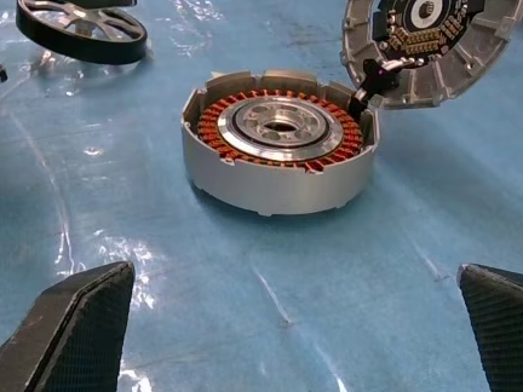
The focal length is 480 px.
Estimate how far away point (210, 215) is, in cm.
21.9
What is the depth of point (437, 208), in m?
0.232
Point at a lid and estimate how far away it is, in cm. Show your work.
Location: (437, 6)
Edges: (343, 26), (515, 26)
Size in pixels = 515 - 343 = 172 px
Actual size ≈ 8.1 cm
Distance = focal length * actual size / size in pixels = 480 * 8.1 / 172 = 22.6 cm
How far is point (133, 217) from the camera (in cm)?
21.6
